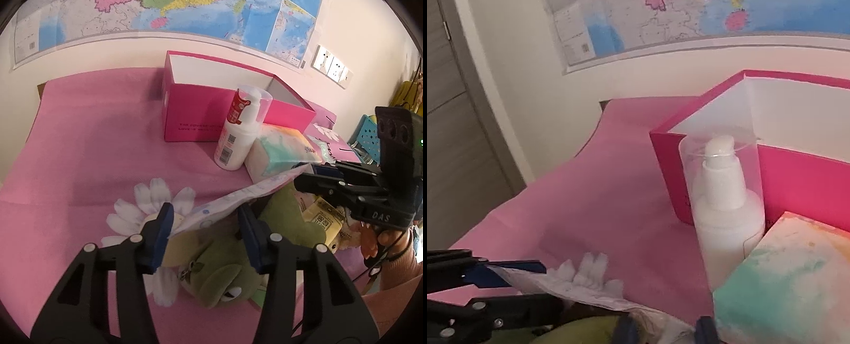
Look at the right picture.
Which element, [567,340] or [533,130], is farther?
[533,130]

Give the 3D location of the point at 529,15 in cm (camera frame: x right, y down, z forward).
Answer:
(-31.3, -46.8, 75.4)

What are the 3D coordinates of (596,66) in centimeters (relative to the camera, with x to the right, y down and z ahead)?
(-9.3, -23.8, 64.1)

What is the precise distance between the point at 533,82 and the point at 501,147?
0.538 m

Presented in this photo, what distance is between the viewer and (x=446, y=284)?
159mm

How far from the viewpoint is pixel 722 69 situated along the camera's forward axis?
1.365ft

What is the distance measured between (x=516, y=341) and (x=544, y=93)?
0.874 m

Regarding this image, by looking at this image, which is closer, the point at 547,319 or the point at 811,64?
the point at 547,319

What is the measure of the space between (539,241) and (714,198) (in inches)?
9.03

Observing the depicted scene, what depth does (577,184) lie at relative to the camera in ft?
1.394

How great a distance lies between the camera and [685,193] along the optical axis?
0.835 ft

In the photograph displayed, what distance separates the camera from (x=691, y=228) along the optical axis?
0.270 m

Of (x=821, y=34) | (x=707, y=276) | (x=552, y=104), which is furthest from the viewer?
(x=552, y=104)

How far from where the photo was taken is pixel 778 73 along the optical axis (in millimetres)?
304

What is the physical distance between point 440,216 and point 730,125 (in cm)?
133.4

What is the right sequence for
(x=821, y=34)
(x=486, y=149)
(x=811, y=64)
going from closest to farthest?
(x=821, y=34) → (x=811, y=64) → (x=486, y=149)

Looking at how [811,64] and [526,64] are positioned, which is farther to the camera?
[526,64]

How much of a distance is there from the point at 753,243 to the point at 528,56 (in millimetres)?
917

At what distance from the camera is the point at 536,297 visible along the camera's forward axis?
0.469 feet

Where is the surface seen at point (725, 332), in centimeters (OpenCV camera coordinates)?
(4.7, 8.5, 14.0)

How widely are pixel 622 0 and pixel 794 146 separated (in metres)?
0.391

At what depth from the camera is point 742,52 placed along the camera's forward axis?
379 mm

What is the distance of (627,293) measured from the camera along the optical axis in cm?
20.9
